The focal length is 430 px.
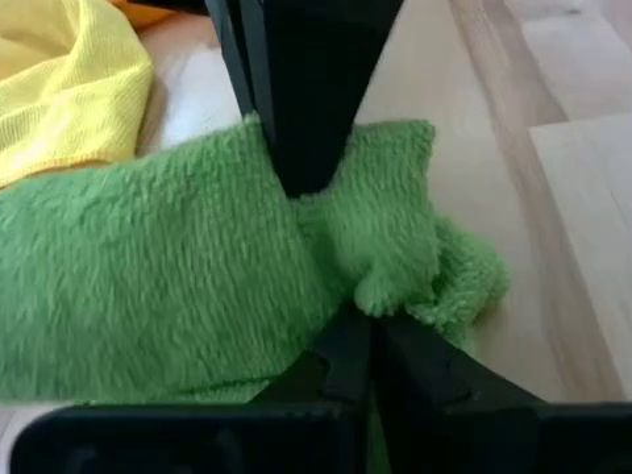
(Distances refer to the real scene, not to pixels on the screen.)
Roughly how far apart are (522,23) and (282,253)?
0.544ft

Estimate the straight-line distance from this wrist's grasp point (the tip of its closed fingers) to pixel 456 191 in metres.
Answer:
0.053

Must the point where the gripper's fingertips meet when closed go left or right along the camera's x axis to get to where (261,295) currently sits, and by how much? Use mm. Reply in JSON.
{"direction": "left", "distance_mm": 25}

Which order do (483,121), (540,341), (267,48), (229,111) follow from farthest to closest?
(229,111)
(483,121)
(540,341)
(267,48)

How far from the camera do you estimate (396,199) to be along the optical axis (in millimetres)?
86

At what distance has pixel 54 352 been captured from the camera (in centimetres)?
8.3

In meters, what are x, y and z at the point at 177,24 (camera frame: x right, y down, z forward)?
(-0.099, -0.152, 0.307)

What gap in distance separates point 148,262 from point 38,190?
30mm

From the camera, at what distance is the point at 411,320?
0.289ft

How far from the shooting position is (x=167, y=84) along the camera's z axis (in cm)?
24.9

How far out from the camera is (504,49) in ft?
0.569

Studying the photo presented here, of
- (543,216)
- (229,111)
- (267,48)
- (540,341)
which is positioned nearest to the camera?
(267,48)

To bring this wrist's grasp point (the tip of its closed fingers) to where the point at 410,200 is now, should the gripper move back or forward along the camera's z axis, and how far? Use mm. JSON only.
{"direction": "back", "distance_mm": 23}

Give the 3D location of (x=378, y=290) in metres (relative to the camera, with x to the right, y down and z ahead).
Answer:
(0.013, 0.011, 0.087)

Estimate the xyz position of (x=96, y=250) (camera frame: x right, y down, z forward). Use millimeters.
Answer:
(-42, 3, 83)

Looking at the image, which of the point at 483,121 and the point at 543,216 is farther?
the point at 483,121

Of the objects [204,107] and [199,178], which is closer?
[199,178]

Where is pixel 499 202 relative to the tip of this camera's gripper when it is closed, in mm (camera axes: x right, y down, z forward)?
(42, -31, 18)

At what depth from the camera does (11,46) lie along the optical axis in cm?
27.8

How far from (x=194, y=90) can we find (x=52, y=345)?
0.182m

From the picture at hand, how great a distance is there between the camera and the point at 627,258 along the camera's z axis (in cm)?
10.4

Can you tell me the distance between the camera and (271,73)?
7.9 centimetres

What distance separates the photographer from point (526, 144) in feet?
0.454

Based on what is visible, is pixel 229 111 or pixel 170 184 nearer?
pixel 170 184

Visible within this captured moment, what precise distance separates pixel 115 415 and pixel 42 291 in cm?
6.0

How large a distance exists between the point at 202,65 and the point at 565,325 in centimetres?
23.3
